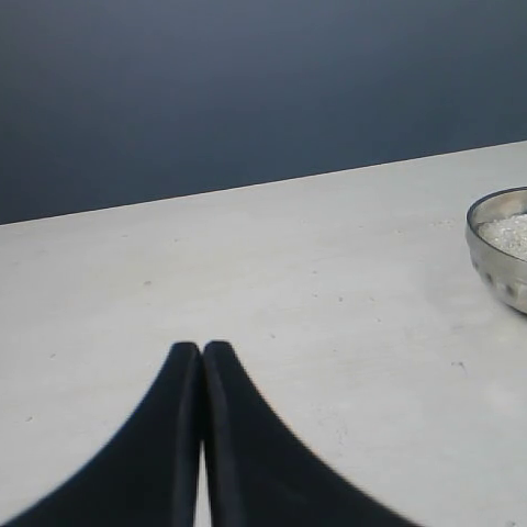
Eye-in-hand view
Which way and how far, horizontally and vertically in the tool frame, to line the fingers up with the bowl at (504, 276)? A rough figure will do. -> Move 23 cm to the right and 9 cm down.
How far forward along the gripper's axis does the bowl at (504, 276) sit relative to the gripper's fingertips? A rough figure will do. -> About 26 cm along the axis.
